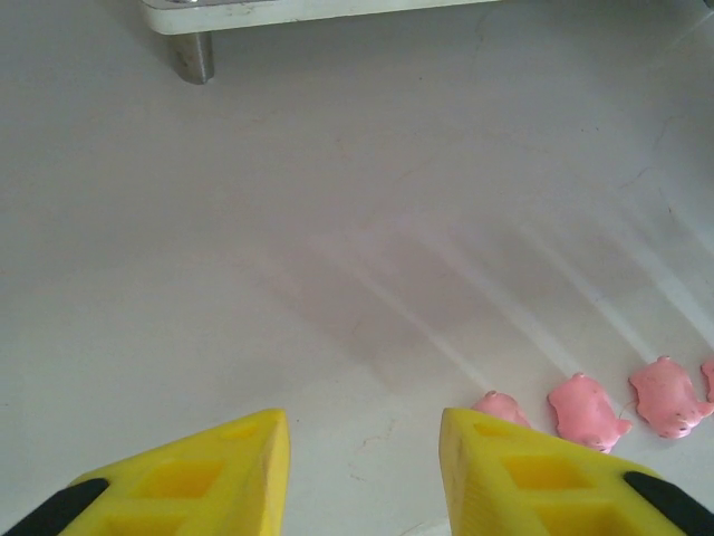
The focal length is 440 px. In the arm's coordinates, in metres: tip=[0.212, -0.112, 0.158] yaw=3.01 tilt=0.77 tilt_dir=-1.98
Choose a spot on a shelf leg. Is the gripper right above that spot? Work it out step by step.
Shelf leg: at (195, 56)
Where the gripper would land: (295, 410)
Gap right in the image: about -0.063 m
Gap up in the image: about 0.187 m
Image right, in the arm's axes = (cos(yaw), sin(yaw)) = (cos(3.01), sin(3.01)) = (-0.991, 0.131)
Image up, in the arm's axes = (-sin(yaw), cos(yaw)) = (-0.131, -0.991)
Move = gap right * image right + gap up * image up = -0.063 * (-0.991, 0.131) + 0.187 * (-0.131, -0.991) = (0.038, -0.194) m
New position = tip + move = (0.212, -0.112) + (0.038, -0.194) = (0.250, -0.306) m
Length of the move = sqrt(0.038^2 + (-0.194)^2) = 0.198 m
Lined up (within 0.02 m)? 0.198 >= 0.02, so no
